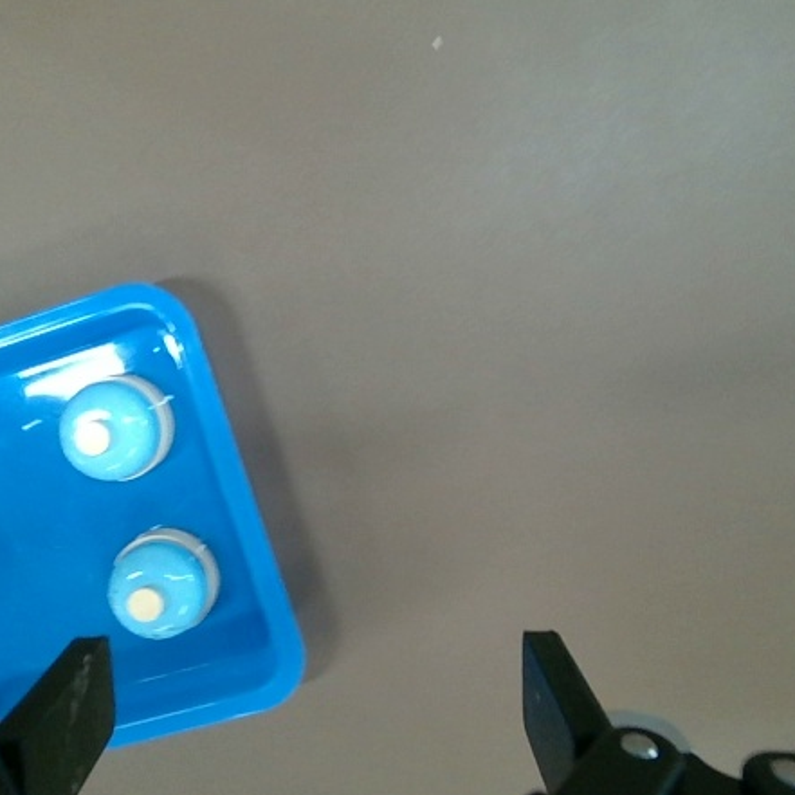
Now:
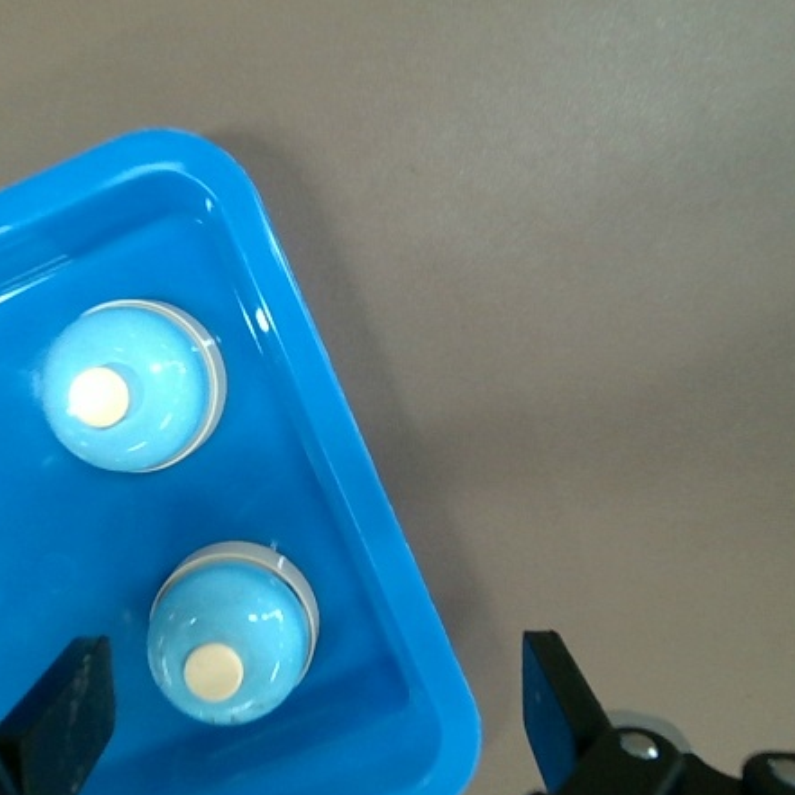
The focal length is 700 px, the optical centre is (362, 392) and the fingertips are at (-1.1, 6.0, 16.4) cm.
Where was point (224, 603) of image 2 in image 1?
[156, 566]
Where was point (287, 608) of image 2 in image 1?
[195, 574]
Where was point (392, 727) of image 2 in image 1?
[256, 655]
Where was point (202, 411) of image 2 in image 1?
[154, 447]
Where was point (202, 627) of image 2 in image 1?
[142, 579]
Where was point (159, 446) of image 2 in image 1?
[127, 466]
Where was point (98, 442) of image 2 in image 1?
[90, 463]
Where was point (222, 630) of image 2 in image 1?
[153, 582]
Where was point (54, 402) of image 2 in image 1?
[66, 437]
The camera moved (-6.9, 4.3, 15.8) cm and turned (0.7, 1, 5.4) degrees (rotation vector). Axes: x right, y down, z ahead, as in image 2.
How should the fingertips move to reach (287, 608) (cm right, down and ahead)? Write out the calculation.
Same point in image 1: (195, 574)
Lens distortion: small
Without the rotation = (195, 574) rotated by (-0.7, -1, -5.4) degrees = (200, 600)
Disparity in x = 200 - 287 = -87 px
Pixels from centre = 200 - 362 = -162 px
Depth = (focal length · move right - pixels from centre · move ahead) / disparity = (700 · (-6.9) - (-162) · 15.8) / (-87) = (-4830 - (-2559.6)) / (-87) = -2270.4 / (-87) = 26.1 cm
Right of the camera = (x - centre x) · depth / focal length = (287 - 362) · 26.1 / 700 = -2.8 cm
Down from the camera = (y - centre y) · depth / focal length = (608 - 392) · 26.1 / 700 = 8.1 cm
From the fingertips = (right, down, depth) - fingertips = (-2.8, 8.1, 26.1) - (-1.1, 6.0, 16.4) = (-1.7, 2.1, 9.7) cm
Would the fingertips close on that exact spot? no
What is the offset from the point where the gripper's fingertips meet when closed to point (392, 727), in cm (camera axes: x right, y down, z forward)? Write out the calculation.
Same point in image 1: (256, 655)
Lens distortion: small
Without the rotation = (256, 655) rotated by (-0.7, -1, -5.4) degrees = (269, 675)
Disparity in x = 269 - 392 = -123 px
Pixels from centre = 269 - 362 = -93 px
Depth = (focal length · move right - pixels from centre · move ahead) / disparity = (700 · (-6.9) - (-93) · 15.8) / (-123) = (-4830 - (-1469.4)) / (-123) = -3360.6 / (-123) = 27.3 cm
Right of the camera ≈ 1.1 cm
Down from the camera ≈ 13.2 cm
From the fingertips = (right, down, depth) - fingertips = (1.1, 13.2, 27.3) - (-1.1, 6.0, 16.4) = (2.2, 7.2, 10.9) cm
Would the fingertips close on that exact spot? no
